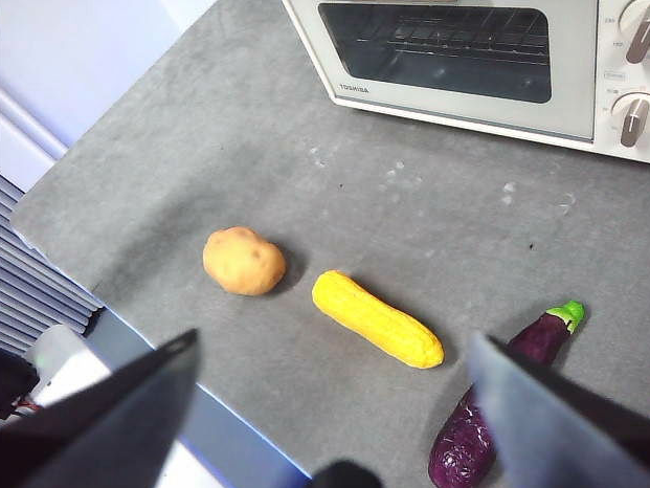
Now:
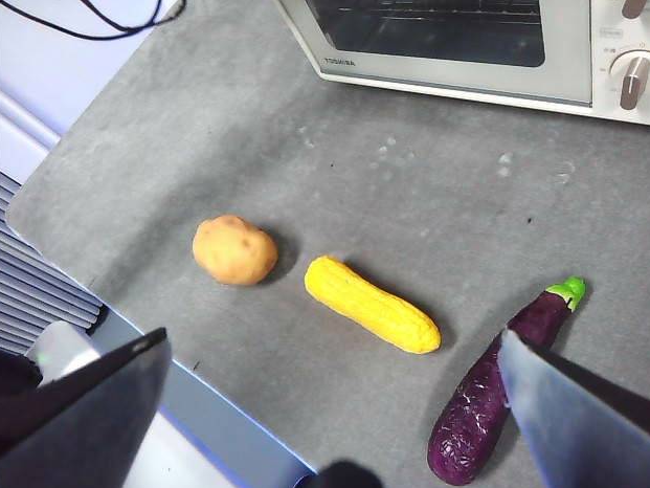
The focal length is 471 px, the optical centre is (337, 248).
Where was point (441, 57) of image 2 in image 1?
[452, 89]
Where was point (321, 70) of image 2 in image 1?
[335, 96]
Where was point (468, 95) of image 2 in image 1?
[475, 126]
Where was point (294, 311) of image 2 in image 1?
[299, 323]
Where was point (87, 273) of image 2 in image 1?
[92, 278]
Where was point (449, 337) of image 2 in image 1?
[451, 354]
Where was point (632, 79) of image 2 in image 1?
[633, 118]
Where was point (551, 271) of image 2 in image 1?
[550, 295]
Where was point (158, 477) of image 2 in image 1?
hidden
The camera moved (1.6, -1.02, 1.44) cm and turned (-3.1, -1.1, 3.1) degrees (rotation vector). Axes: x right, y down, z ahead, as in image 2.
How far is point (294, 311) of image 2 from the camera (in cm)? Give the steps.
Match in image 1: (299, 323)
Lens distortion: small
Without the rotation = (299, 323) rotated by (3.1, 1.1, -3.1) degrees = (312, 299)
Parallax in x = 312 - 294 = 18 px
Pixels from centre = 312 - 337 = -25 px
Depth = (focal length × move right - pixels from centre × move ahead) / parallax = (471 × 1.6 - (-25) × 1.44) / 18 = (753.6 - (-36)) / 18 = 789.6 / 18 = 43.9 cm
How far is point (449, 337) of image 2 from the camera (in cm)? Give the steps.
Match in image 1: (451, 354)
Lens distortion: small
Without the rotation = (451, 354) rotated by (3.1, 1.1, -3.1) degrees = (464, 321)
Parallax in y = 321 - 337 = -16 px
Pixels from centre = 321 - 248 = 73 px
Depth = (focal length × move down - pixels from centre × move ahead) / parallax = (471 × (-1.02) - 73 × 1.44) / (-16) = (-480.42 - 105.12) / (-16) = -585.54 / (-16) = 36.6 cm
